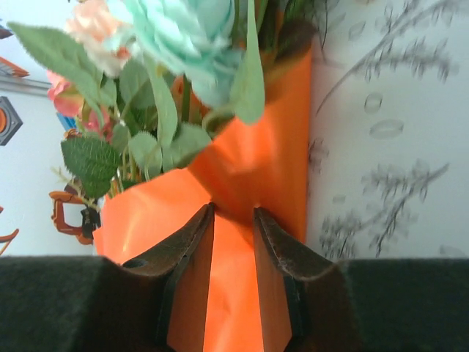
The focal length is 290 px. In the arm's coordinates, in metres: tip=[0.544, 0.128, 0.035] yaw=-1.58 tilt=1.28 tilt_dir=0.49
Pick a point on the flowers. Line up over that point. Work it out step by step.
Flowers: at (168, 66)
Where the gripper would land: (232, 211)
Error right in the image ≈ 0.022 m, after correcting for the viewing angle (in raw pixels, the point is left of the landing spot)
Error up in the image ≈ 0.058 m
Image right, in the arm's axes = (cos(yaw), sin(yaw)) = (cos(-1.58), sin(-1.58)) = (-0.009, -1.000)
Image up, in the arm's axes = (-sin(yaw), cos(yaw)) = (1.000, -0.009)
Move = error right × image right + error up × image up = 0.022 × (-0.009, -1.000) + 0.058 × (1.000, -0.009) = (0.058, -0.023) m
Target = tip + move = (0.544, 0.128) + (0.058, -0.023) = (0.602, 0.105) m
Length of the move = √(0.058² + (-0.023)²) = 0.062 m
Lined up before moving (within 0.02 m)? 0.062 ≥ 0.02, so no
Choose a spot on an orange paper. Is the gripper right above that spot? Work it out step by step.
Orange paper: at (249, 169)
Where the gripper would land: (232, 211)
Error right in the image ≈ 0.023 m
Error up in the image ≈ 0.019 m
Image right, in the arm's axes = (cos(yaw), sin(yaw)) = (cos(-1.58), sin(-1.58)) = (-0.009, -1.000)
Image up, in the arm's axes = (-sin(yaw), cos(yaw)) = (1.000, -0.009)
Move = error right × image right + error up × image up = 0.023 × (-0.009, -1.000) + 0.019 × (1.000, -0.009) = (0.019, -0.023) m
Target = tip + move = (0.544, 0.128) + (0.019, -0.023) = (0.563, 0.105) m
Length of the move = √(0.019² + (-0.023)²) = 0.030 m
Lined up (within 0.02 m)? 0.030 ≥ 0.02, so no
